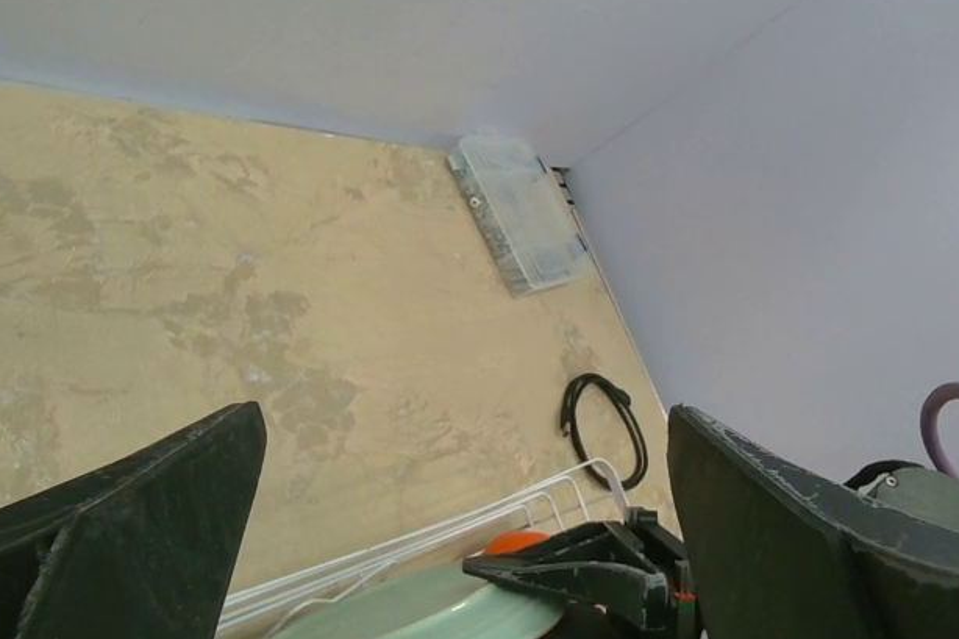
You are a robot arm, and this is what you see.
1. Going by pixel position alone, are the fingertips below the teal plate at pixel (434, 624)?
No.
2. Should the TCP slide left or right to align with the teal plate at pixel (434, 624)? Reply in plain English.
Confirmed: left.
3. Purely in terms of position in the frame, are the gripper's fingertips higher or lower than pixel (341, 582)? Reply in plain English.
In the frame, the gripper's fingertips appear higher than pixel (341, 582).
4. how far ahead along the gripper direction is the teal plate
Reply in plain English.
The teal plate: 13 mm.
